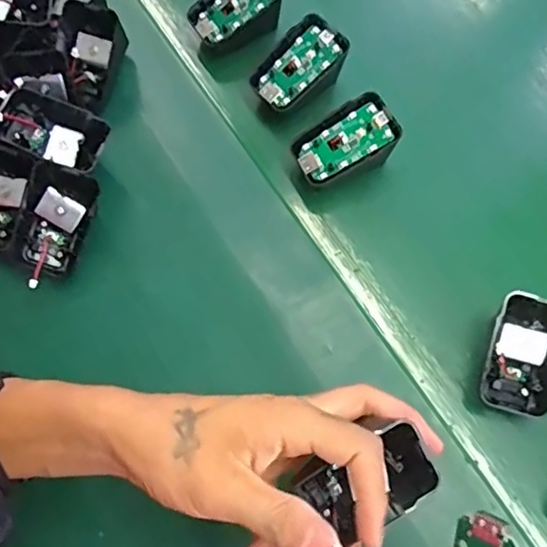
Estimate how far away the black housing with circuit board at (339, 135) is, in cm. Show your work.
Edges: (300, 177), (391, 113)
True size: about 7.7 cm
Size in the image = sqrt((391 - 300)^2 + (177 - 113)^2) = 111 px
Focal length: about 590 px
Distance = focal length * true size / size in the image = 590 * 7.7 / 111 = 40.9 cm
